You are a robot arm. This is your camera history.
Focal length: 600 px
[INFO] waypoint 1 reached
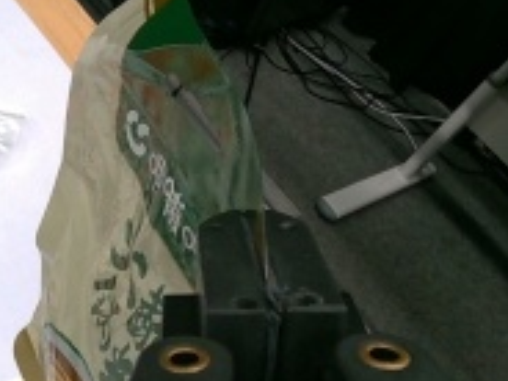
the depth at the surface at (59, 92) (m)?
approximately 0.46 metres

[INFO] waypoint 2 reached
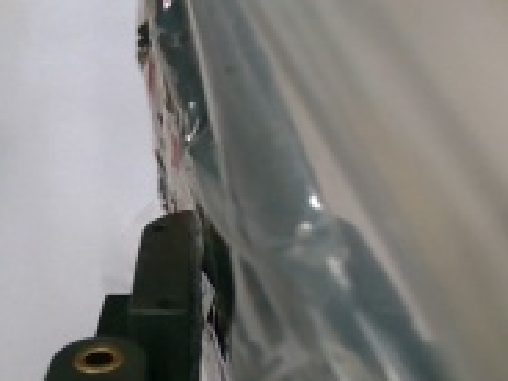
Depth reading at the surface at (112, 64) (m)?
approximately 0.42 metres

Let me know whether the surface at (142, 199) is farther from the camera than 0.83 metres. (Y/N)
N

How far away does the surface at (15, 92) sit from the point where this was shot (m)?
approximately 0.39 metres

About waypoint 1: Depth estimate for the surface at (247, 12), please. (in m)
approximately 1.72 metres

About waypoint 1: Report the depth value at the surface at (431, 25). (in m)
approximately 2.04 metres

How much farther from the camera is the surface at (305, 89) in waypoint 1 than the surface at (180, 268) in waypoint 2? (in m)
1.81 metres

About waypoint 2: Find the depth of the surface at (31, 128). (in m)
approximately 0.37 metres

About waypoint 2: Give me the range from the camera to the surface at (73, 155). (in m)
approximately 0.36 metres

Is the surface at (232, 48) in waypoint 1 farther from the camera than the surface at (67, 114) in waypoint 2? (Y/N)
Y

